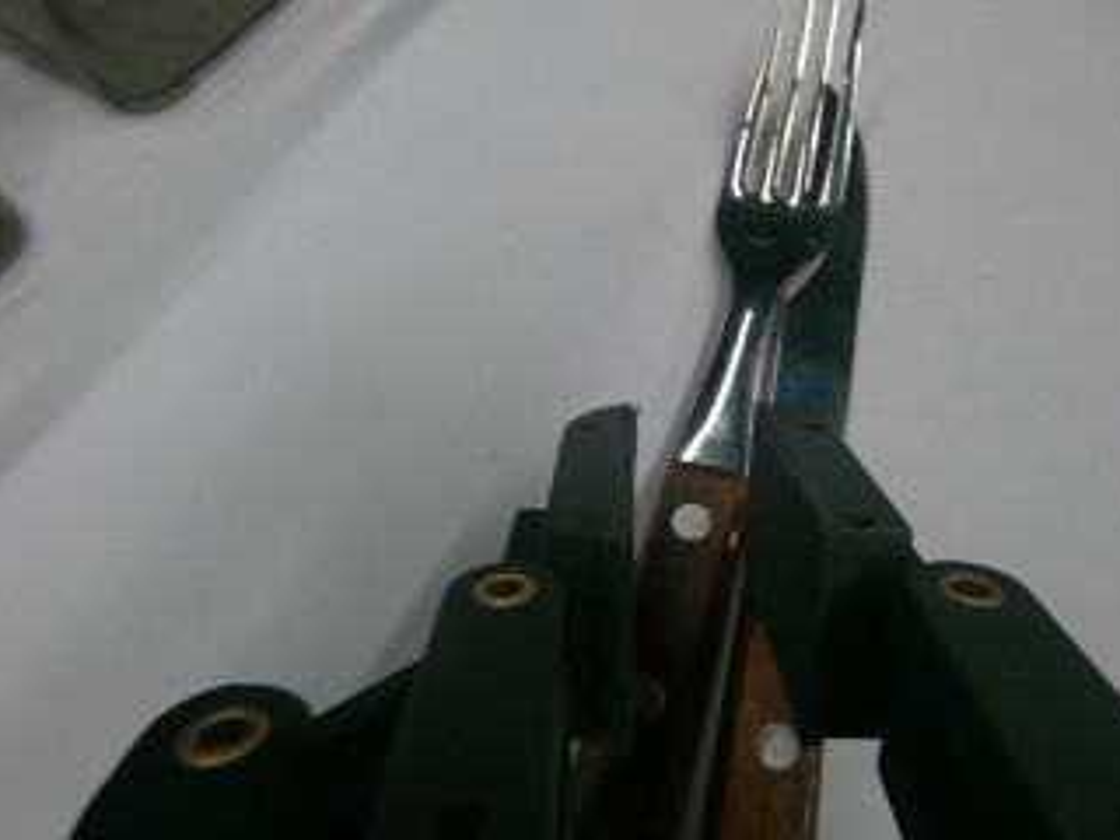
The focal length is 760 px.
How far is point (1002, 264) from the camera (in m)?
0.154
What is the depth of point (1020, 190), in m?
0.163
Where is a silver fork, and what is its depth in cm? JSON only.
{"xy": [778, 204], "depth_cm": 15.5}
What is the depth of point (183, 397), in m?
0.132
